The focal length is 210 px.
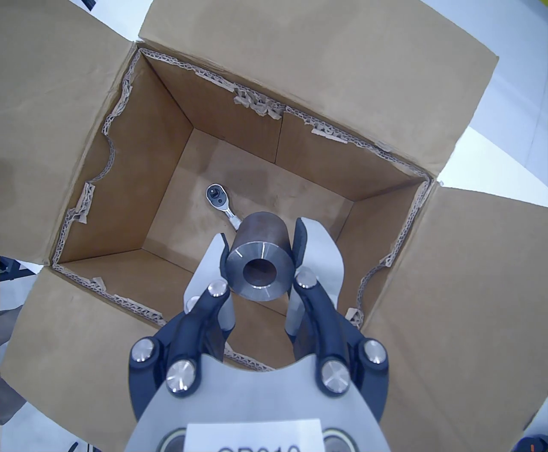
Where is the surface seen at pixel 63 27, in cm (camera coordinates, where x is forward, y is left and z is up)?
(14.3, 16.9, 16.9)

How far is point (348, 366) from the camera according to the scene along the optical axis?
6.2 cm

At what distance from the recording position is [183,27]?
173 mm

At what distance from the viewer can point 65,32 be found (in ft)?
0.477

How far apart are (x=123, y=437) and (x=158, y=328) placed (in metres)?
0.094

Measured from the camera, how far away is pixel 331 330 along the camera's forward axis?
0.226ft

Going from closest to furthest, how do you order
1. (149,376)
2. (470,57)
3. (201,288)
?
(149,376), (201,288), (470,57)

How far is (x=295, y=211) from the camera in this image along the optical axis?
1.092ft

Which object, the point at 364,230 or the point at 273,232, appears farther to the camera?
the point at 364,230

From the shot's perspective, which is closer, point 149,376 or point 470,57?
point 149,376

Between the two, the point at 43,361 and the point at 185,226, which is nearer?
the point at 43,361

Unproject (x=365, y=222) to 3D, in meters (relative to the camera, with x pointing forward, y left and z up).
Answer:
(0.266, -0.126, 0.008)

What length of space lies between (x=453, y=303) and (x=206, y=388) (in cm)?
18.1

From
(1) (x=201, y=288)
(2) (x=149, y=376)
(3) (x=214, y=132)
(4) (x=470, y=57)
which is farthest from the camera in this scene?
(3) (x=214, y=132)

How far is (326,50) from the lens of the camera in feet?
0.545

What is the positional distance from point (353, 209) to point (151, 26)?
326mm

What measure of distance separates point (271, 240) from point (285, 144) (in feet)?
0.582

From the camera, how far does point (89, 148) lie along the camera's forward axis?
0.185 metres

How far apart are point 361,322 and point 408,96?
208 millimetres

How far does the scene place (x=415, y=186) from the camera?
191 mm

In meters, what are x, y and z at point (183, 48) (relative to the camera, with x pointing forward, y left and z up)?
(0.176, 0.077, 0.166)

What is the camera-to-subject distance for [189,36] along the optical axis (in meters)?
0.174

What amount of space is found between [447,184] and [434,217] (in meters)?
0.237
